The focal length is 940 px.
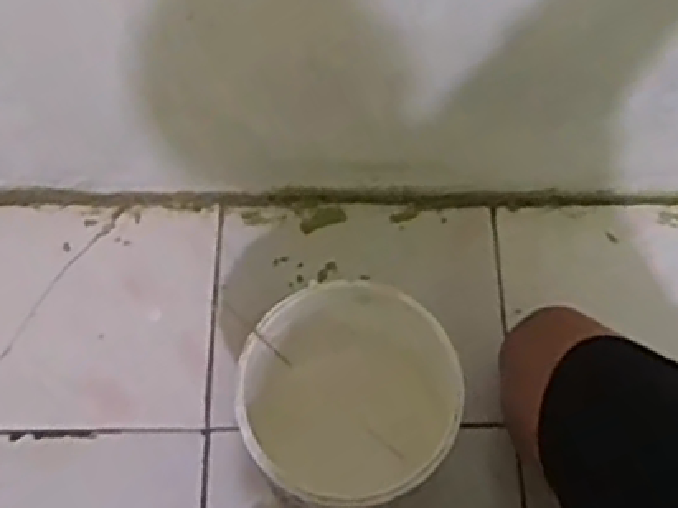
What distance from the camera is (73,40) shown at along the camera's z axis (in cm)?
81.1

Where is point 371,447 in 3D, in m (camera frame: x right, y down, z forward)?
(0.031, 0.181, 0.911)

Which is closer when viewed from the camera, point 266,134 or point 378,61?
point 378,61

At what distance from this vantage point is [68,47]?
821mm

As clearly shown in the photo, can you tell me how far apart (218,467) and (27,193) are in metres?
0.37

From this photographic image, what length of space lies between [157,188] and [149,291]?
113 mm

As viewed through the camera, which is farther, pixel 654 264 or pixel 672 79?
pixel 654 264

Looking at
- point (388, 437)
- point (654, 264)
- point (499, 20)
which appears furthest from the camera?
point (654, 264)

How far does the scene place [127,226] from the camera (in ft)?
3.40

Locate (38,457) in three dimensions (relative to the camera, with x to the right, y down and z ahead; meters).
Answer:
(-0.295, 0.198, 0.945)

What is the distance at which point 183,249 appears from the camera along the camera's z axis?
1.03 metres

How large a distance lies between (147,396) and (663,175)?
0.58m

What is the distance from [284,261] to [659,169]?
41.0 cm

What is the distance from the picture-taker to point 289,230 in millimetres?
1048

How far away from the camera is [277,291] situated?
1.02 meters

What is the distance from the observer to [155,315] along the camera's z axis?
1.01 m

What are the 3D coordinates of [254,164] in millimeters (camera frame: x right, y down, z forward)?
(-87, -94, 964)

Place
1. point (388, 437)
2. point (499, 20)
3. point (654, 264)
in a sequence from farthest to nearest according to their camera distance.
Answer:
1. point (654, 264)
2. point (388, 437)
3. point (499, 20)

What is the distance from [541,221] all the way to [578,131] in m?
0.14

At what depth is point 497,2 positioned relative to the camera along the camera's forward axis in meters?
0.75

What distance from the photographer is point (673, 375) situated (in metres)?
0.80

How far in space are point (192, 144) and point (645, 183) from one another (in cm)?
48.3

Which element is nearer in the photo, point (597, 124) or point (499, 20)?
point (499, 20)
